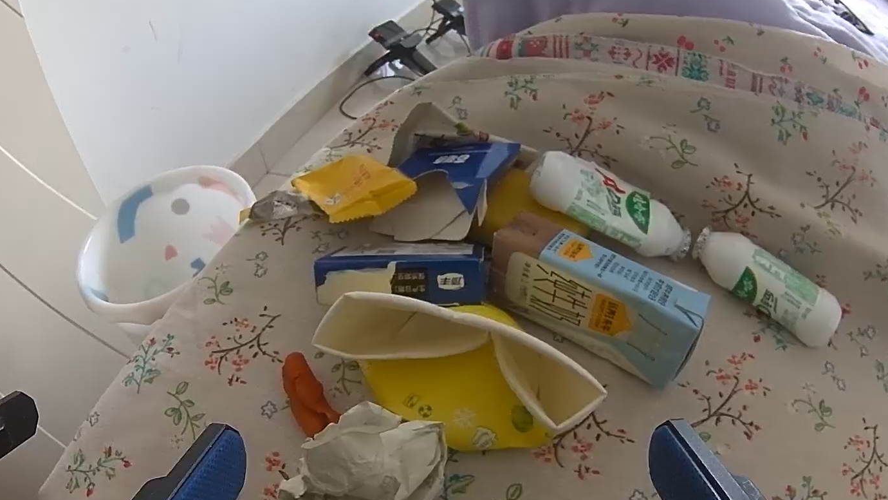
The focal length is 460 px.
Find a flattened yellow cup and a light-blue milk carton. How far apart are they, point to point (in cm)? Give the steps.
Flattened yellow cup: at (450, 364), depth ~ 21.4 cm
Light-blue milk carton: at (605, 299), depth ~ 21.6 cm
Offset across the image ~ 8.2 cm
Depth offset = 21.6 - 21.4 = 0.2 cm
Straight-line distance = sqrt(offset across the image**2 + depth offset**2) = sqrt(8.2**2 + 0.2**2) = 8.2 cm
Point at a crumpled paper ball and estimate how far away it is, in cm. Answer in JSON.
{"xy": [360, 493], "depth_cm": 15.6}
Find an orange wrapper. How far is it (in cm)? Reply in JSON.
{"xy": [305, 396], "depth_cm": 21.4}
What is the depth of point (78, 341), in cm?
41.7
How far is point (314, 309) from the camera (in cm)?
27.0
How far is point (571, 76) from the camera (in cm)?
29.7
